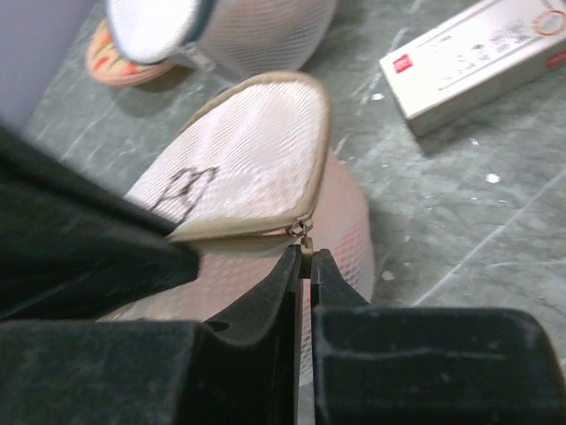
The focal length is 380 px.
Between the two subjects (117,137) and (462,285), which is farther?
(117,137)

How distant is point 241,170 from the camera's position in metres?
0.174

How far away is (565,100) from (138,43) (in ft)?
1.001

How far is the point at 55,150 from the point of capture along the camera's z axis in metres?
0.541

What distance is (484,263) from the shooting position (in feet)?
0.743

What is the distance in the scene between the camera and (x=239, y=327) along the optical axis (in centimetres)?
7.9

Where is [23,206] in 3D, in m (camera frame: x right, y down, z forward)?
(-0.060, -0.001, 0.096)

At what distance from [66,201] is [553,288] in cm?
23.8

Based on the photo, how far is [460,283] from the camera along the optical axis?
231mm

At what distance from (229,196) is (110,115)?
398 millimetres

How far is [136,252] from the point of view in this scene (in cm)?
12.6

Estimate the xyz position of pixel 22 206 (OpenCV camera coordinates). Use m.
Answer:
(-0.060, -0.001, 0.095)

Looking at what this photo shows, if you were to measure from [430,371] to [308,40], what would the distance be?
1.061 feet

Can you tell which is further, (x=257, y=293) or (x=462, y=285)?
(x=462, y=285)

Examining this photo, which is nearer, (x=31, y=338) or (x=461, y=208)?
(x=31, y=338)

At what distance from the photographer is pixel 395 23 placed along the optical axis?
30.9cm

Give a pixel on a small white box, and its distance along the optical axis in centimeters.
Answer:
[485,62], 22.5 centimeters

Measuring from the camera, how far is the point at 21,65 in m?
0.589
